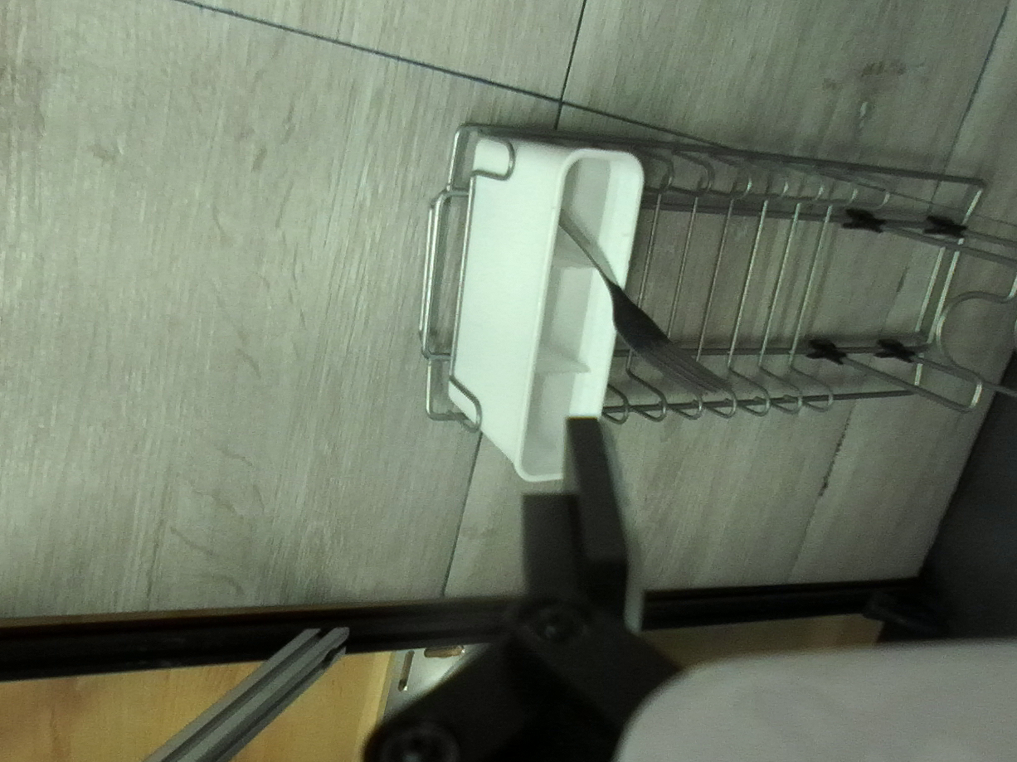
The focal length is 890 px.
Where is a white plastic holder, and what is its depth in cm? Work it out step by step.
Position in the image: (511, 315)
Edge pixels: (523, 479), (561, 146)
Size in the image = √((561 − 523)² + (479 − 146)²) = 335 px
Actual size ≈ 15.2 cm
Distance = focal length × actual size ÷ size in the image = 890 × 15.2 ÷ 335 = 40.4 cm
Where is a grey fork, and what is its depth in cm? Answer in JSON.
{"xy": [662, 342], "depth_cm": 40.5}
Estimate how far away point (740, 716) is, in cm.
7.8
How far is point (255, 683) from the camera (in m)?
0.464
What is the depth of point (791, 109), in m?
0.540
